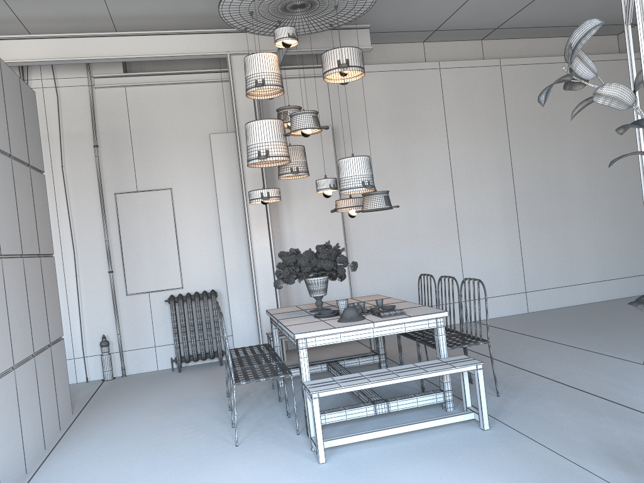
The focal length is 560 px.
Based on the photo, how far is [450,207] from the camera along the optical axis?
8214 millimetres

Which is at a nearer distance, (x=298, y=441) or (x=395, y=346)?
(x=298, y=441)

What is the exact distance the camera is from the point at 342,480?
3383mm

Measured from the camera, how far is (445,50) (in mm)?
8740

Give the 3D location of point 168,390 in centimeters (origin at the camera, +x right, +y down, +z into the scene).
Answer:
(-168, 164, 612)

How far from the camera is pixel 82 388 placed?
674 cm

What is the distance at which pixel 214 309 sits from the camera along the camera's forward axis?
23.4 feet

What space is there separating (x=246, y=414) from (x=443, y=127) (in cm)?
521

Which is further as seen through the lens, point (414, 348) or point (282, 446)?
point (414, 348)

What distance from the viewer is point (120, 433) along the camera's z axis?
15.8ft

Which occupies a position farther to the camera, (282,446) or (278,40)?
(278,40)

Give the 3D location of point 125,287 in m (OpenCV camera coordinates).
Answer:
(-2.53, 0.60, 7.19)

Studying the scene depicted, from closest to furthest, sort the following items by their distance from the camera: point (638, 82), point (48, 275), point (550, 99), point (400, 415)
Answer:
point (638, 82) < point (400, 415) < point (48, 275) < point (550, 99)

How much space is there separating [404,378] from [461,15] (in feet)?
19.1

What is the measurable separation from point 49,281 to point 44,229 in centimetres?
49

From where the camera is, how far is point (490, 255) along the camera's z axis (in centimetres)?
834

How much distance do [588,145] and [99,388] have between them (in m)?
7.83

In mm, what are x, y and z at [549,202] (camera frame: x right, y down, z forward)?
(3501, -594, 8566)

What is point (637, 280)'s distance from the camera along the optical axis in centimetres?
888

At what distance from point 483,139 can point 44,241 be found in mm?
6108

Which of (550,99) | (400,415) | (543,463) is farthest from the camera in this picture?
(550,99)

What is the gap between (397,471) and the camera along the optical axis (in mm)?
3419

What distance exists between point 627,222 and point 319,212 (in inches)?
198
